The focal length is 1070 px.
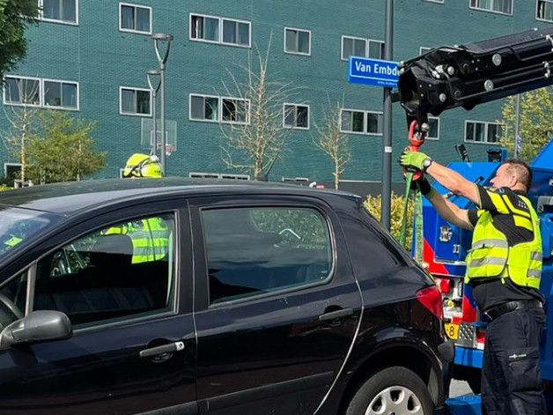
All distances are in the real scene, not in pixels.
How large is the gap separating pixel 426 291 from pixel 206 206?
141 centimetres

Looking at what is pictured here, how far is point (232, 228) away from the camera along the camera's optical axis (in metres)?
5.39

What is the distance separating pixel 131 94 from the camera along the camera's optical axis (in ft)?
143

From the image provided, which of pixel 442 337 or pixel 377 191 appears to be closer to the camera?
pixel 442 337

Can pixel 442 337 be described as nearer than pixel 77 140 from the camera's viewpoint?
Yes

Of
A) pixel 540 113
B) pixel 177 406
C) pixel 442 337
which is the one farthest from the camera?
pixel 540 113

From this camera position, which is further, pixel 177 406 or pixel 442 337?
pixel 442 337

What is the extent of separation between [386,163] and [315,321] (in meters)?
6.01

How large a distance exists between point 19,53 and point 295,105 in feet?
73.7

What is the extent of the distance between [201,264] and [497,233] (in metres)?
1.98

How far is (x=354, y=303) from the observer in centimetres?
558

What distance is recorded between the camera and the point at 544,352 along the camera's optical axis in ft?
22.8

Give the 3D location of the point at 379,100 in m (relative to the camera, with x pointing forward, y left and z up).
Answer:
(50.54, -4.88, 5.03)

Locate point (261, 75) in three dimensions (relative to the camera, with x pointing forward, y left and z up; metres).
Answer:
(43.03, 0.55, 5.24)

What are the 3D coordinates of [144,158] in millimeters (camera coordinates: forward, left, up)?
(10091, 1195, 451)

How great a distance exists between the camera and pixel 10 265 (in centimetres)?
476

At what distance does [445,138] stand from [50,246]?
47.8 m

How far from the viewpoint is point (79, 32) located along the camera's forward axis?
138 feet

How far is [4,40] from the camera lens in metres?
24.7

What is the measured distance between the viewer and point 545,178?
8033 millimetres

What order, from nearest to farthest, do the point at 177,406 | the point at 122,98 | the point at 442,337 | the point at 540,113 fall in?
1. the point at 177,406
2. the point at 442,337
3. the point at 540,113
4. the point at 122,98

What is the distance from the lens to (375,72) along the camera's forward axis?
906 centimetres

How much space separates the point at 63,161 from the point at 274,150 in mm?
8185
